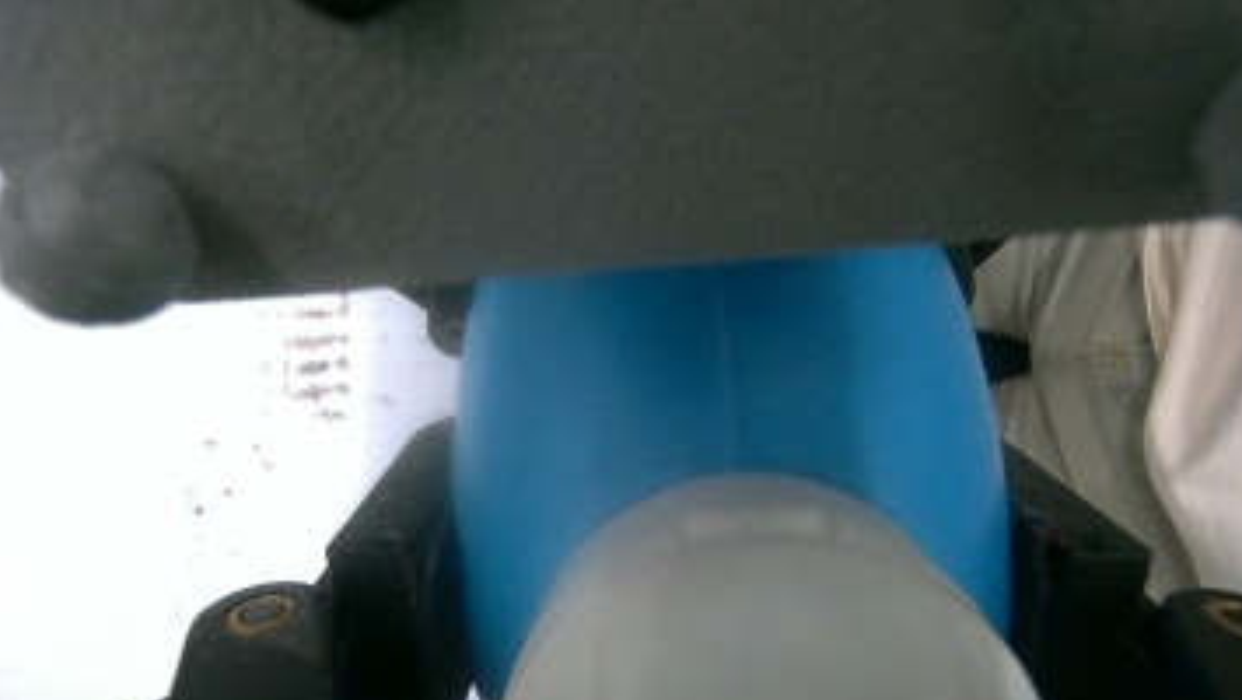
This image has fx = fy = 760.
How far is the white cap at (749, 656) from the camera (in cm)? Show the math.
Physical size ≈ 3.6 cm
Edge pixels: (523, 656), (1009, 656)
Size in the image = 1009 - 523 = 486 px
Distance = focal length * physical size / size in the image = 760 * 3.6 / 486 = 5.6 cm
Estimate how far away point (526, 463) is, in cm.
7.6
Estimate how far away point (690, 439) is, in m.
0.07
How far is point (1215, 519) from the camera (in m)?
0.32
